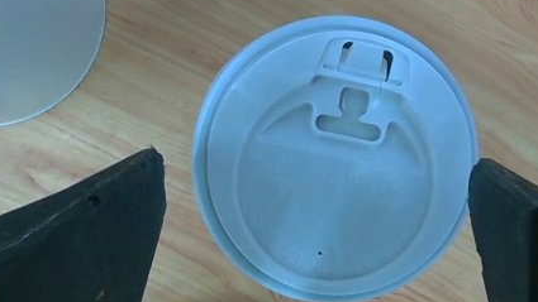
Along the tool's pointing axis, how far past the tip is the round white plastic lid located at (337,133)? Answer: 1.3 centimeters forward.
